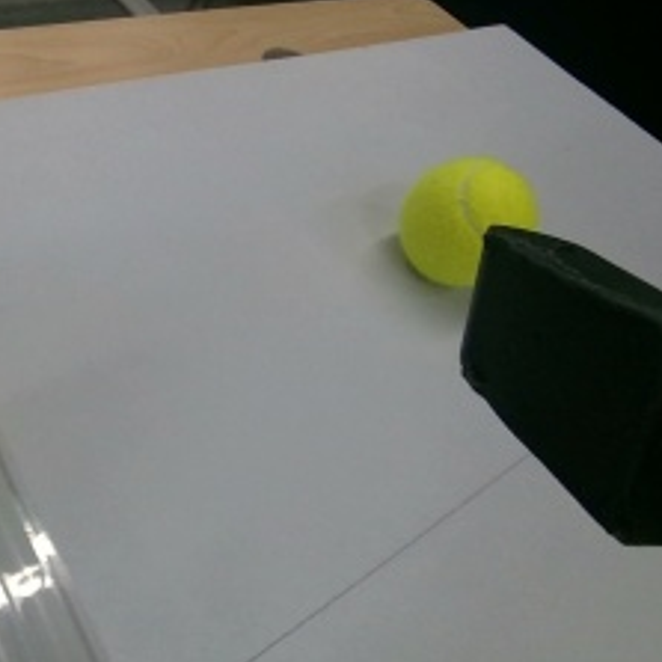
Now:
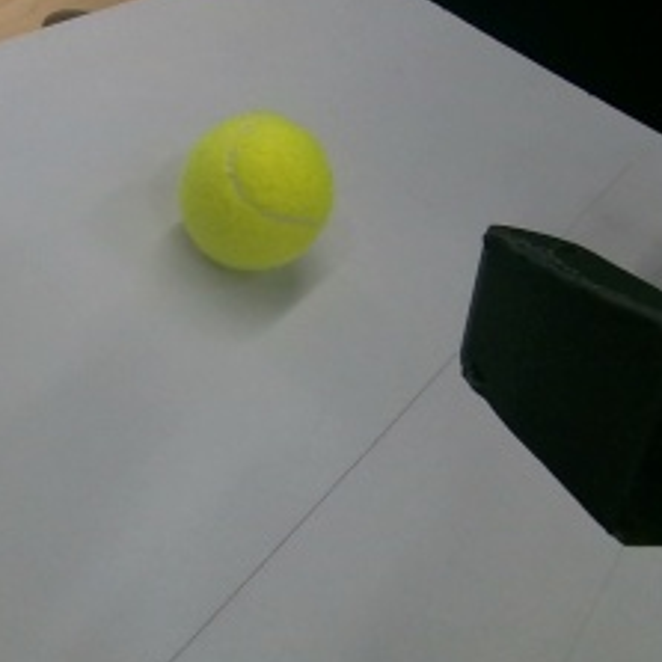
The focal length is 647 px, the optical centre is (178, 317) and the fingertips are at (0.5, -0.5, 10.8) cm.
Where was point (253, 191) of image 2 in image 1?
[479, 217]
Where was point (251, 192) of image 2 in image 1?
[478, 217]
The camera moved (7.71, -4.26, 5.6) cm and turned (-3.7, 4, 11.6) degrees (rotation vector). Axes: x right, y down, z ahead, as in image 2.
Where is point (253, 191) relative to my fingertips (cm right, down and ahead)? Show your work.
In image 1: (479, 217)
Lens distortion: small
With the camera's turn undone = (479, 217) rotated by (3.7, -4, -11.6) degrees = (400, 124)
Parallax in x = 400 − 253 = 147 px
Pixels from centre = 400 − 178 = 222 px
Depth = (focal length × move right − pixels from centre × move ahead) / parallax = (647 × 7.71 − 222 × 5.6) / 147 = (4988.37 − 1243.2) / 147 = 3745.17 / 147 = 25.5 cm
Right of the camera = (x − centre x) × depth / focal length = (253 − 178) × 25.5 / 647 = 3.0 cm
Down from the camera = (y − centre y) × depth / focal length = (191 − 317) × 25.5 / 647 = -5.0 cm
Offset = (right, down, depth) − fingertips = (3.0, -5.0, 25.5) − (0.5, -0.5, 10.8) = (2.5, -4.5, 14.7) cm
Between the fingers? no
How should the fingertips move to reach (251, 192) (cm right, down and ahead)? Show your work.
In image 1: (478, 217)
Lens distortion: small
With the camera's turn undone = (478, 217) rotated by (3.7, -4, -11.6) degrees = (399, 124)
Parallax in x = 399 − 251 = 148 px
Pixels from centre = 399 − 178 = 221 px
Depth = (focal length × move right − pixels from centre × move ahead) / parallax = (647 × 7.71 − 221 × 5.6) / 148 = (4988.37 − 1237.6) / 148 = 3750.77 / 148 = 25.3 cm
Right of the camera = (x − centre x) × depth / focal length = (251 − 178) × 25.3 / 647 = 2.9 cm
Down from the camera = (y − centre y) × depth / focal length = (192 − 317) × 25.3 / 647 = -4.9 cm
Offset = (right, down, depth) − fingertips = (2.9, -4.9, 25.3) − (0.5, -0.5, 10.8) = (2.4, -4.4, 14.5) cm
Between the fingers? no
